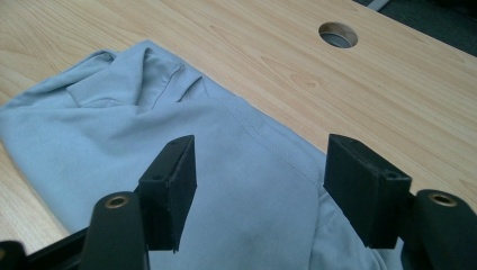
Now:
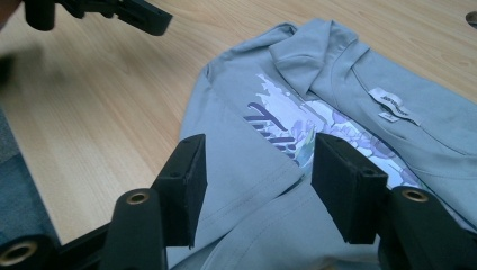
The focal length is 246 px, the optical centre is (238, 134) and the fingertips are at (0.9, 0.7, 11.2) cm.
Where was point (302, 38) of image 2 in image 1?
[107, 75]
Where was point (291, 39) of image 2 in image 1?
[96, 77]
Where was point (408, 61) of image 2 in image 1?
[255, 84]
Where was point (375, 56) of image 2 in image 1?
[208, 86]
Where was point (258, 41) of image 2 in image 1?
[65, 77]
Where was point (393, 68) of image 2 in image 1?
[228, 99]
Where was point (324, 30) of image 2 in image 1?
[135, 62]
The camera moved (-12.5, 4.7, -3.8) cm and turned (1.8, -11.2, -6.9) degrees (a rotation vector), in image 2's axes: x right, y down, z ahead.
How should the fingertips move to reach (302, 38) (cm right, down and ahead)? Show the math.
Match in image 1: (107, 75)
Lens distortion: small
With the camera's turn undone = (107, 75) rotated by (-1.8, 11.2, 6.9) degrees = (171, 76)
Shift in x = 171 - 302 = -131 px
Pixels from centre = 171 - 238 = -67 px
Depth = (focal length × move right - pixels from centre × move ahead) / shift = (246 × (-12.5) - (-67) × (-3.8)) / (-131) = (-3075 - 254.6) / (-131) = -3329.6 / (-131) = 25.4 cm
Right of the camera = (x - centre x) × depth / focal length = (302 - 238) × 25.4 / 246 = 6.6 cm
Down from the camera = (y - centre y) × depth / focal length = (38 - 134) × 25.4 / 246 = -9.9 cm
Offset = (right, down, depth) - fingertips = (6.6, -9.9, 25.4) - (0.9, 0.7, 11.2) = (5.7, -10.6, 14.2) cm
Between the fingers? no
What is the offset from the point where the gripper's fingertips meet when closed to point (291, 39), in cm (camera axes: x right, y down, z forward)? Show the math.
Match in image 1: (96, 77)
Lens distortion: small
With the camera's turn undone = (96, 77) rotated by (-1.8, 11.2, 6.9) degrees = (161, 77)
Shift in x = 161 - 291 = -130 px
Pixels from centre = 161 - 238 = -77 px
Depth = (focal length × move right - pixels from centre × move ahead) / shift = (246 × (-12.5) - (-77) × (-3.8)) / (-130) = (-3075 - 292.6) / (-130) = -3367.6 / (-130) = 25.9 cm
Right of the camera ≈ 5.7 cm
Down from the camera ≈ -10.1 cm
Offset = (right, down, depth) - fingertips = (5.7, -10.1, 25.9) - (0.9, 0.7, 11.2) = (4.8, -10.8, 14.7) cm
Between the fingers? no
